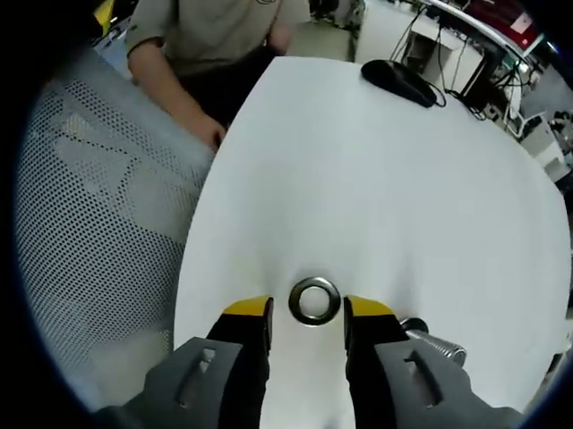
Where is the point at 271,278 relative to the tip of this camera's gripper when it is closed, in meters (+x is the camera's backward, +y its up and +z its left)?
(-0.003, 0.009, 0.032)

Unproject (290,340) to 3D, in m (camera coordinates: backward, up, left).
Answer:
(-0.116, -0.091, 0.007)

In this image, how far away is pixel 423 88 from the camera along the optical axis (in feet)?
0.566

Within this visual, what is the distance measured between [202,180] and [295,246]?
0.373 feet

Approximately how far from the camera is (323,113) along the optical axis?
17.9cm

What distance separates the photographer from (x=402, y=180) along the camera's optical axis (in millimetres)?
153

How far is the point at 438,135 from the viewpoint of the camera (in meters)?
0.172

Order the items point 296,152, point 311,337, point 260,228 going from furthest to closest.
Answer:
point 296,152
point 260,228
point 311,337

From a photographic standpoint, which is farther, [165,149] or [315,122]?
[315,122]

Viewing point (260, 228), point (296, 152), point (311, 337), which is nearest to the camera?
point (311, 337)

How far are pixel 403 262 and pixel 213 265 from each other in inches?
5.89

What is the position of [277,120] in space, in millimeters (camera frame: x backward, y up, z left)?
(-178, 98, 22)

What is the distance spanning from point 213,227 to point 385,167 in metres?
0.159

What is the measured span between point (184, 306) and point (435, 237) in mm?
223

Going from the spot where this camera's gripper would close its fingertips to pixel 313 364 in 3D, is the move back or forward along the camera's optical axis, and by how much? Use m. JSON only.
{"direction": "back", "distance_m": 0.019}

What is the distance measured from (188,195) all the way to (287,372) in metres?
0.178

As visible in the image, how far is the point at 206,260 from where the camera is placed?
0.445ft

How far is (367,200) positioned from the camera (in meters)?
0.147

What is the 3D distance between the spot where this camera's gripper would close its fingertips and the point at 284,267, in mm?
29

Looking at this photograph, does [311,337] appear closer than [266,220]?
Yes

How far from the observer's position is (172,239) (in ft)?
0.500

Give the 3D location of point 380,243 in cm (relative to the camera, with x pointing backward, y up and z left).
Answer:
(-13.6, -2.2, -6.2)

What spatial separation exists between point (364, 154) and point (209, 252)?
160 mm

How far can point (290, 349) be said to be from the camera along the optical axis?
0.371 ft

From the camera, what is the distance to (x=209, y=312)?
0.123 m

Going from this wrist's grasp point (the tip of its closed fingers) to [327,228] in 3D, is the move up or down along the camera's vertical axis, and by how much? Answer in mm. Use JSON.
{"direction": "up", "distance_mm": 45}
